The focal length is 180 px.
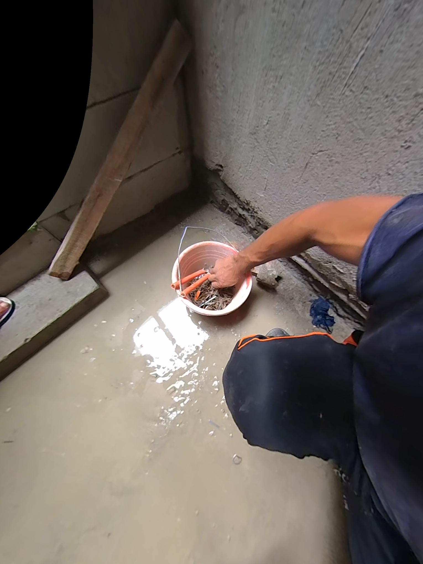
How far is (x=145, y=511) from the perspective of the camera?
469 millimetres

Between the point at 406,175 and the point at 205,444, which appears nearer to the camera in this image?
the point at 406,175

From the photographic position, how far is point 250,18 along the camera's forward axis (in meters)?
0.341

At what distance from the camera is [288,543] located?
0.449m

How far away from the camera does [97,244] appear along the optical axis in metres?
0.777

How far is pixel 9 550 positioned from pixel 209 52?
49.83 inches

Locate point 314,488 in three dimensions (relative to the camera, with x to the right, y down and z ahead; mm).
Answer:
(274, 549, 490)

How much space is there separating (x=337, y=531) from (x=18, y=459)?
2.826 ft

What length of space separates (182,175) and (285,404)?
2.758 ft

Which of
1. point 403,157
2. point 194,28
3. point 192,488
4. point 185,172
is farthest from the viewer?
point 185,172

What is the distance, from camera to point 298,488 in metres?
0.488

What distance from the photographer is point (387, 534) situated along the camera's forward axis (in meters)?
0.277

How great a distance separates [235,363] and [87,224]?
59.7cm

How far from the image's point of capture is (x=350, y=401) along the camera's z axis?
0.262 meters

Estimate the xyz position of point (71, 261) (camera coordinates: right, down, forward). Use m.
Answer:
(-0.464, -0.068, 0.611)

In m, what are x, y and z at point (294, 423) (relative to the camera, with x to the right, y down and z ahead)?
(0.098, 0.166, 0.215)

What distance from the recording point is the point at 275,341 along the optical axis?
296mm

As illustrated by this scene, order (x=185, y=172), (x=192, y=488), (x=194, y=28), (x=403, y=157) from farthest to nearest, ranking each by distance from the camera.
(x=185, y=172), (x=192, y=488), (x=194, y=28), (x=403, y=157)

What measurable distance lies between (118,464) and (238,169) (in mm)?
932

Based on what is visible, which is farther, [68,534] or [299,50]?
[68,534]

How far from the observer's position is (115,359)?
2.013 feet

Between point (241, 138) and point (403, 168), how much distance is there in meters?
0.379

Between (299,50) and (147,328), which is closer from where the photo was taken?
(299,50)
